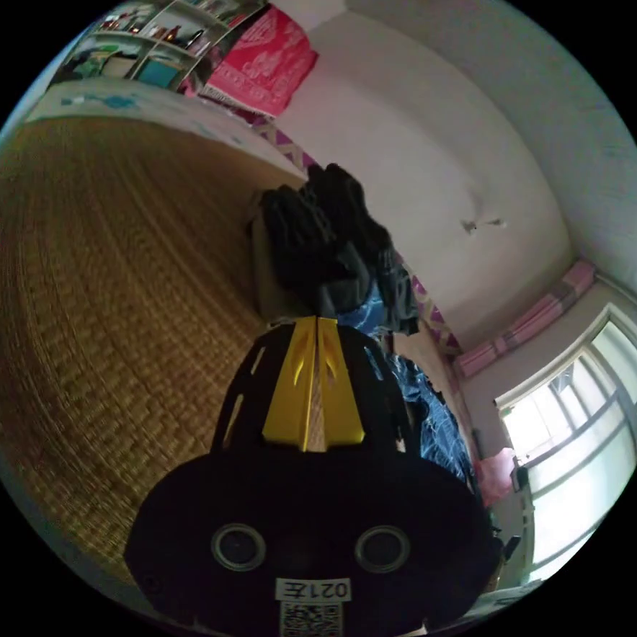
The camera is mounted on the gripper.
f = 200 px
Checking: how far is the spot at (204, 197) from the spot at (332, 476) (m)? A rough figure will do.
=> 0.26 metres
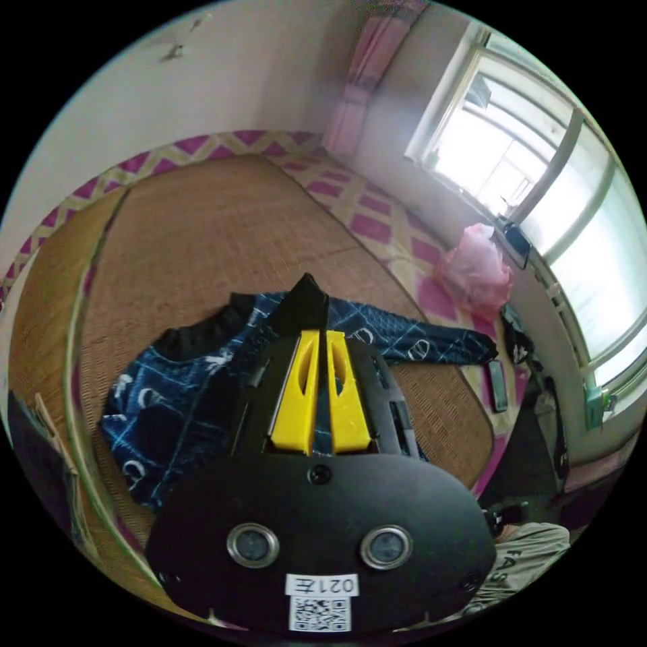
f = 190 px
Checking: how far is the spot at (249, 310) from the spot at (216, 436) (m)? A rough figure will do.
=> 0.29 metres
